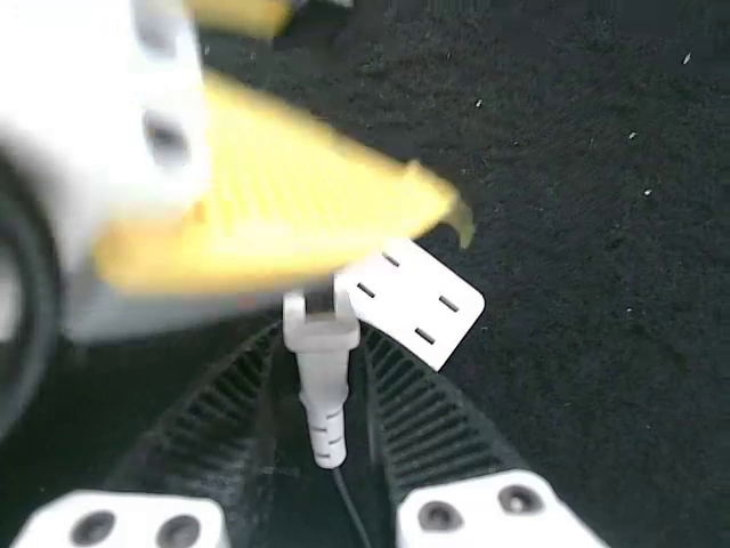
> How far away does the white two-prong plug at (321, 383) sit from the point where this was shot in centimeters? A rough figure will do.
12cm
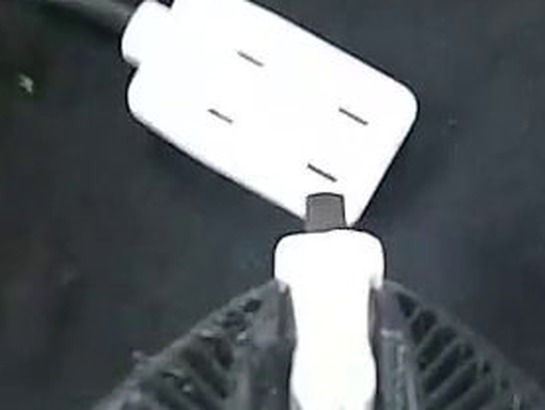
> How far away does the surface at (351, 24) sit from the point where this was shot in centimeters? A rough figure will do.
18cm
